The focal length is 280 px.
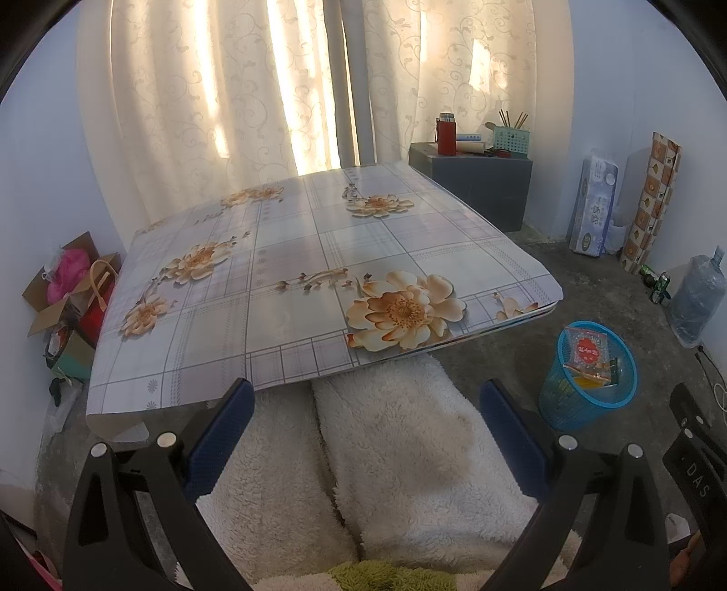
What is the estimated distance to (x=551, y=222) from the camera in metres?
1.248

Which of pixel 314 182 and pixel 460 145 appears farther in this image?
pixel 460 145

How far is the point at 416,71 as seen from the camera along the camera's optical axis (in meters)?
0.980

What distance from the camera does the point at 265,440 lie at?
191 mm

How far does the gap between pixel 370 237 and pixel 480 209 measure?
42.60 inches

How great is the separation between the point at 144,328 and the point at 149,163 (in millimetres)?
1205

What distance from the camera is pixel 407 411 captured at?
196mm

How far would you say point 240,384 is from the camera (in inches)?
3.84

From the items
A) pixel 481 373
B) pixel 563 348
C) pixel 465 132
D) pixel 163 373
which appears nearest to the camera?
pixel 163 373

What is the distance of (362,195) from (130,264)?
19.45 inches

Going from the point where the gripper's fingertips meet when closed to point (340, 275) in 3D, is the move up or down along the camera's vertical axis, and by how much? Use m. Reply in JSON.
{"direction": "up", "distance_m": 0.063}

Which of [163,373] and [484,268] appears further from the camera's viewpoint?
[484,268]

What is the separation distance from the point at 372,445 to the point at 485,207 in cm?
132.6

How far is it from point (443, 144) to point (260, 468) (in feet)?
4.216

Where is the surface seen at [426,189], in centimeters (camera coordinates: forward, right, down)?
(51.5, 12.2, -22.2)

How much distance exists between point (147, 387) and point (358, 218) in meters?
0.372

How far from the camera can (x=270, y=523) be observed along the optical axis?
0.141 metres

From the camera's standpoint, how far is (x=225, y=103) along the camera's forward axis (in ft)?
2.857

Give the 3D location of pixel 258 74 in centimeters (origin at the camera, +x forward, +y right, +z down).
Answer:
(82.6, -45.6, -96.3)

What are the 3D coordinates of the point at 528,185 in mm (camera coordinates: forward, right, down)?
(1183, 853, -601)

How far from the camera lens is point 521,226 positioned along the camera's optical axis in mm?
1339

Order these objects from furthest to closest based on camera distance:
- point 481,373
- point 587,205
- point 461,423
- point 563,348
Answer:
point 587,205, point 481,373, point 563,348, point 461,423

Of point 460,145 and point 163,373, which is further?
point 460,145

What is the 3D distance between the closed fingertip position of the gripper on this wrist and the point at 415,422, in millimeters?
88

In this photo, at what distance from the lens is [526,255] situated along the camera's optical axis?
327mm

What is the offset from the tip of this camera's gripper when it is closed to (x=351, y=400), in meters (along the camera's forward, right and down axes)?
(0.078, -0.011, 0.043)

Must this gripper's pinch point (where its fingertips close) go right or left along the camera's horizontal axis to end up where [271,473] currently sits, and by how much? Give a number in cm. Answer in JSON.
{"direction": "left", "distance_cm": 7.1}
